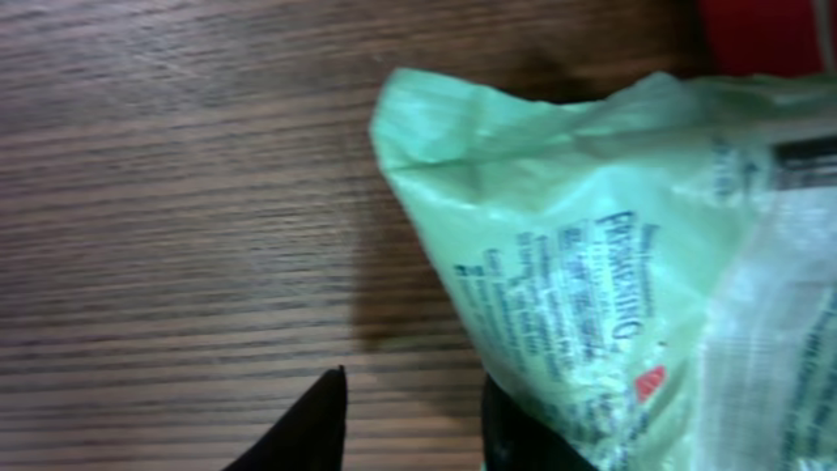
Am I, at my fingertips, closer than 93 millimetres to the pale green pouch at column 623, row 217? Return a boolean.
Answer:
true
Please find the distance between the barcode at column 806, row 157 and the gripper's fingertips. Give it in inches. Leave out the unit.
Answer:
3.1
